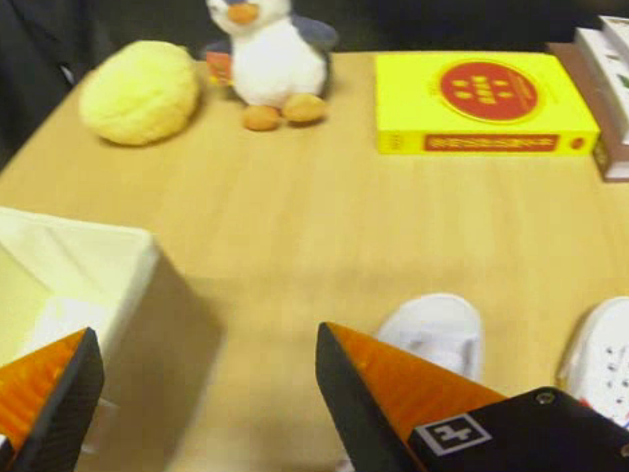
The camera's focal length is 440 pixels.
| depth to the wooden table seen at (294, 233) | 43.6cm. |
| deeper of the spot at pixel (437, 204) and the spot at pixel (504, 288) | The spot at pixel (437, 204). |
| far object the spot at pixel (56, 327) vs the spot at pixel (325, 223) | The spot at pixel (325, 223). |
| distance camera to the spot at pixel (404, 381) | 11.5cm. |
| the spot at pixel (549, 313) observed depth | 35.1cm. |
| real distance the wooden table seen at (294, 233) to the spot at pixel (117, 464) | 28.9cm. |
| the spot at pixel (117, 464) range from camera | 22.5cm. |
